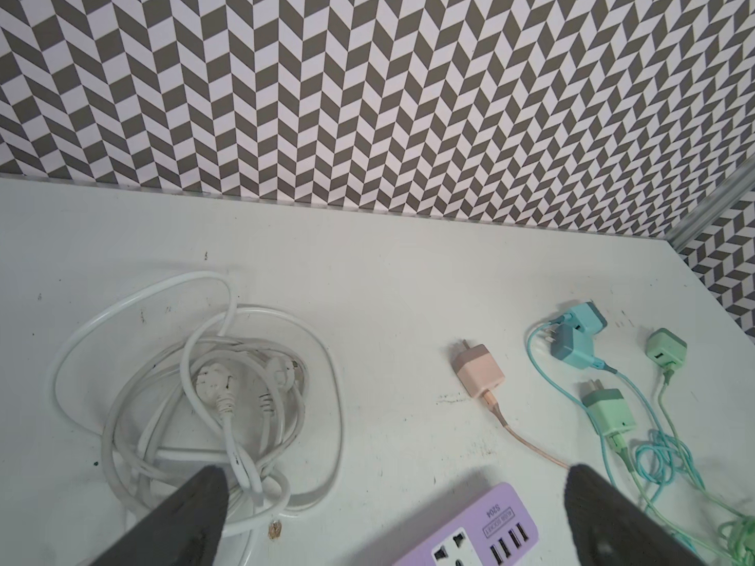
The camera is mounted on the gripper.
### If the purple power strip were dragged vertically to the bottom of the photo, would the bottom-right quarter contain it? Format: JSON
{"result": "yes"}

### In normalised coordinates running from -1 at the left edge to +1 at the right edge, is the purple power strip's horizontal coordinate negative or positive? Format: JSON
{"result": "positive"}

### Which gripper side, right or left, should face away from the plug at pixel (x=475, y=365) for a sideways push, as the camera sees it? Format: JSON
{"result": "left"}

